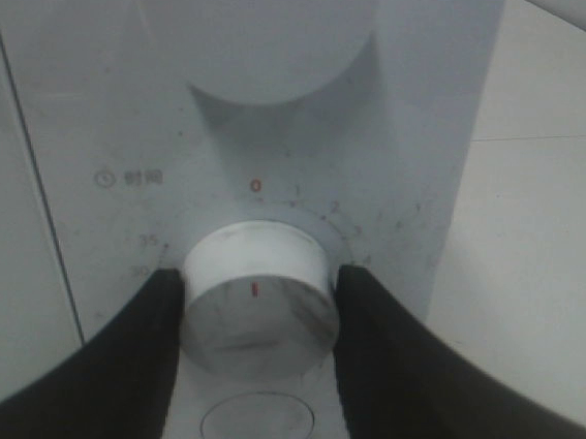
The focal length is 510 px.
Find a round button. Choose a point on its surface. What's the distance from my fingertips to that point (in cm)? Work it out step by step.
Where the fingertips would meet: pixel (255, 305), depth ≈ 12.0 cm
Round button: pixel (258, 23), depth ≈ 7.9 cm
Forward = object depth - fingertip depth = 7.9 - 12.0 = -4.1 cm
Right of the fingertips ≈ 0.0 cm
Down from the fingertips ≈ -5.4 cm
Straight-line distance = sqrt(forward^2 + right^2 + down^2) = sqrt((-4.1)^2 + 0.0^2 + (-5.4)^2) = 6.8 cm
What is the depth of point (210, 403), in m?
0.156
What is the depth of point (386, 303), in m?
0.098
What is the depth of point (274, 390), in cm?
15.5
